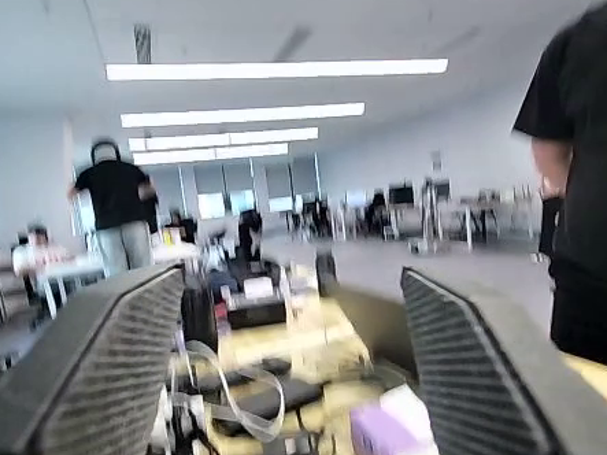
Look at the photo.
farthest of pixel 578,250 and pixel 113,409: pixel 578,250
Euclidean distance pixel 124,418 to pixel 387,452: 57.4 centimetres
pixel 124,296 distance from pixel 498,335: 6.3 centimetres
pixel 124,418 depth (from camera): 6.9 centimetres
closer to camera (pixel 498,335 vs pixel 387,452): pixel 498,335
depth to pixel 124,296: 7.3 centimetres
pixel 160,332 distance to camera: 8.5 centimetres
